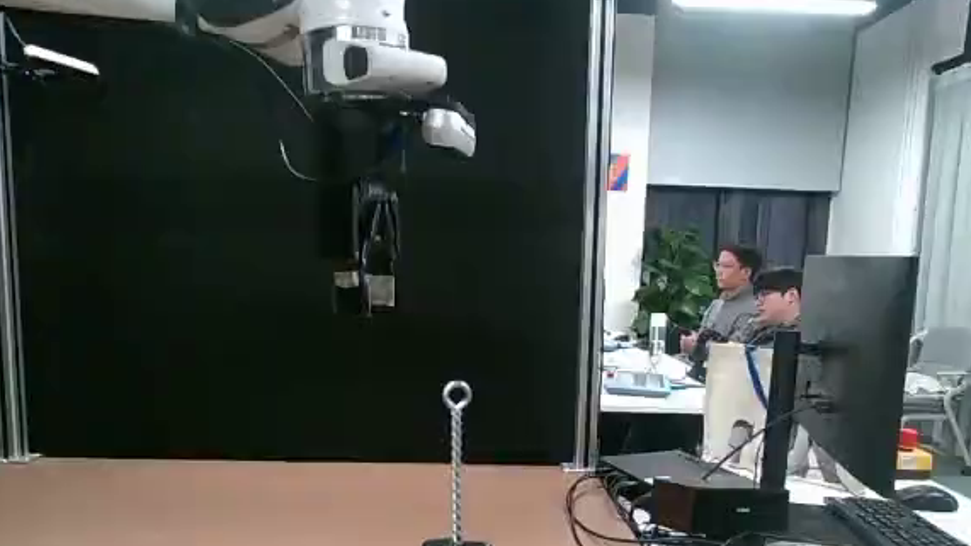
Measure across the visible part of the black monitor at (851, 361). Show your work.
Actual span ≈ 31.5 cm
Endpoints: (841, 465), (862, 257)
Span in the image = √((862 - 841)² + (465 - 257)²) = 209 px
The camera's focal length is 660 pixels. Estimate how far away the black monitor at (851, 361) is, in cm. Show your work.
Distance = focal length × actual span / span in the image = 660 × 31.5 / 209 = 99.5 cm
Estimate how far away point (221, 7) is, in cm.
53.5
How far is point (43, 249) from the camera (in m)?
1.270
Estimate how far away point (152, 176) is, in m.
1.262
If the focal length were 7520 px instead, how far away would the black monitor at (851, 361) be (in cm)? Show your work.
Distance = focal length × actual span / span in the image = 7520 × 31.5 / 209 = 1133.4 cm
